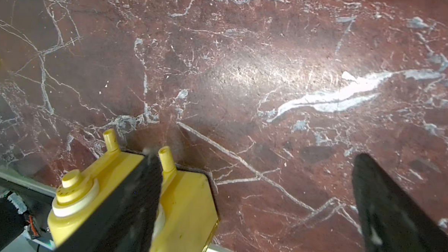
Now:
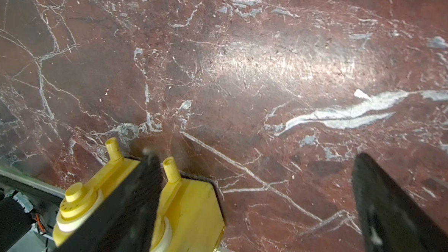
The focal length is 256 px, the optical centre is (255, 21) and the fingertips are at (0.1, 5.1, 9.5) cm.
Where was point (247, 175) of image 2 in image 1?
[241, 165]
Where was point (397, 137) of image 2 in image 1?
[383, 118]
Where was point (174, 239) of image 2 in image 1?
[166, 225]
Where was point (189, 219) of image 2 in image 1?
[182, 207]
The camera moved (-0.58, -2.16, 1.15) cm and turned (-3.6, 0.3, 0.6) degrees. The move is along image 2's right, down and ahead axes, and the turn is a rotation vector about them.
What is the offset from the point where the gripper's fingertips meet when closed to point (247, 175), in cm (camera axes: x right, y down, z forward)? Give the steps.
Same point in image 1: (241, 165)
Lens distortion: small
Corrected for the turn = (241, 165) rotated by (3.6, -0.3, -0.6) degrees = (242, 145)
Shift in y = 145 − 175 = -30 px
Pixels from centre = 145 − 21 = 124 px
Depth = (focal length × move down − pixels from centre × move ahead) ÷ shift = (256 × (-2.16) − 124 × 1.15) ÷ (-30) = (-552.96 − 142.6) ÷ (-30) = -695.56 ÷ (-30) = 23.2 cm
Right of the camera ≈ -0.7 cm
Down from the camera ≈ 13.1 cm
From the fingertips = (right, down, depth) − fingertips = (-0.7, 13.1, 23.2) − (0.1, 5.1, 9.5) = (-0.8, 8.0, 13.7) cm
Between the fingers? no
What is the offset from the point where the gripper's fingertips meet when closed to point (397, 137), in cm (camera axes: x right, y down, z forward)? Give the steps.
Same point in image 1: (383, 118)
Lens distortion: small
Corrected for the turn = (383, 118) rotated by (3.6, -0.3, -0.6) degrees = (380, 98)
Shift in y = 98 − 137 = -39 px
Pixels from centre = 98 − 21 = 77 px
Depth = (focal length × move down − pixels from centre × move ahead) ÷ shift = (256 × (-2.16) − 77 × 1.15) ÷ (-39) = (-552.96 − 88.55) ÷ (-39) = -641.51 ÷ (-39) = 16.4 cm
Right of the camera ≈ 9.1 cm
Down from the camera ≈ 7.0 cm
From the fingertips = (right, down, depth) − fingertips = (9.1, 7.0, 16.4) − (0.1, 5.1, 9.5) = (9.0, 1.9, 6.9) cm
Between the fingers? no
